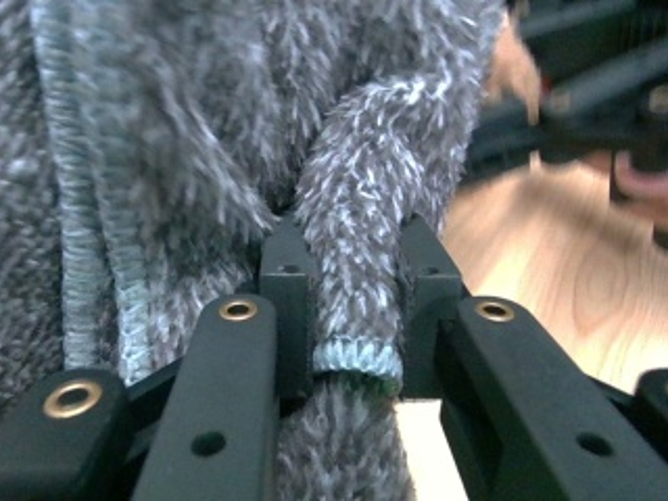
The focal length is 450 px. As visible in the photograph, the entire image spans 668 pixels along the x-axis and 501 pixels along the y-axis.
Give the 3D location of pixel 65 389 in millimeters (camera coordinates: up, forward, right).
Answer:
(-19, 60, -37)

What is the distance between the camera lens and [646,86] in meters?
0.127

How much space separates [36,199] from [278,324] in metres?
0.051

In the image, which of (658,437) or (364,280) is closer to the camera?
(658,437)

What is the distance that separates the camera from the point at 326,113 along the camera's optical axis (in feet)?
0.351

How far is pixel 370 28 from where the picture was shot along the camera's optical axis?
103 mm

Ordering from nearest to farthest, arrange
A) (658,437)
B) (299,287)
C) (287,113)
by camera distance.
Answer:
(658,437), (299,287), (287,113)

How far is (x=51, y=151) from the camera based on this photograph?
8.2cm

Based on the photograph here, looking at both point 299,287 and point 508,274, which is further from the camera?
point 508,274

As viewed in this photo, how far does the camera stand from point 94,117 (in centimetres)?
8.0

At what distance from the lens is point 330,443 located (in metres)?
0.078

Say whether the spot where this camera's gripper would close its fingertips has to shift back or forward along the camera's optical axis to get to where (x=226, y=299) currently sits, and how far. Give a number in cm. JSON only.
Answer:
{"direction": "back", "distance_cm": 3.0}

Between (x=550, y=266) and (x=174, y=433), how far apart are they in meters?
0.200

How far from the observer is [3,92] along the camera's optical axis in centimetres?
7.7

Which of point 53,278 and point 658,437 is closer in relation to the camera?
point 658,437

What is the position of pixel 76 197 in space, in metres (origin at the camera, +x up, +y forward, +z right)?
(0.010, 0.084, -0.049)

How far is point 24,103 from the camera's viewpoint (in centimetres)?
7.9

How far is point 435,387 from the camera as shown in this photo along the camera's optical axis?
0.087 metres

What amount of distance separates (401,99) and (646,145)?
0.251 feet

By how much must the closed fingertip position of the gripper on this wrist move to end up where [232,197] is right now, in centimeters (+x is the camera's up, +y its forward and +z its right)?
(0.6, -1.6, -2.0)

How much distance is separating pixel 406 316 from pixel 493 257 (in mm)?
138

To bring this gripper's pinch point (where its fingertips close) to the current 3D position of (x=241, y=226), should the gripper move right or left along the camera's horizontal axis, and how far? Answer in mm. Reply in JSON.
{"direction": "left", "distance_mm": 19}

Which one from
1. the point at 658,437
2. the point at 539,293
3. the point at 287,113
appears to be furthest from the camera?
the point at 539,293

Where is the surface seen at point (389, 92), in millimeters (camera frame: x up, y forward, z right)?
(36, 104, 13)

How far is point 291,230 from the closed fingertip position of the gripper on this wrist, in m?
0.015

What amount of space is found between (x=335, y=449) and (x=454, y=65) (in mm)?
85

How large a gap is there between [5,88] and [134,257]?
0.122 ft
